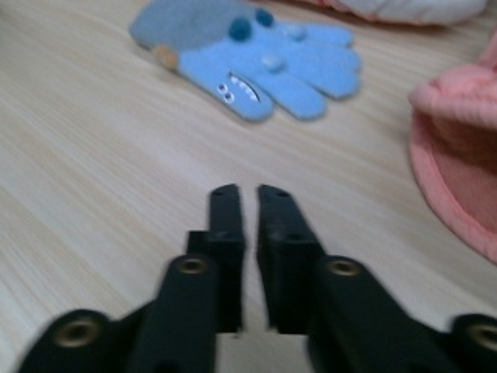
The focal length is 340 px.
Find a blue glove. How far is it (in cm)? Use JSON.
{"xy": [261, 61], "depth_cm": 19.6}
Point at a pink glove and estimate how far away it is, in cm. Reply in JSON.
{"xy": [479, 106], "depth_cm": 11.3}
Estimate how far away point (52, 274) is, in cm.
14.7
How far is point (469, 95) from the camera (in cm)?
11.9
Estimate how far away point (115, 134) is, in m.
0.182
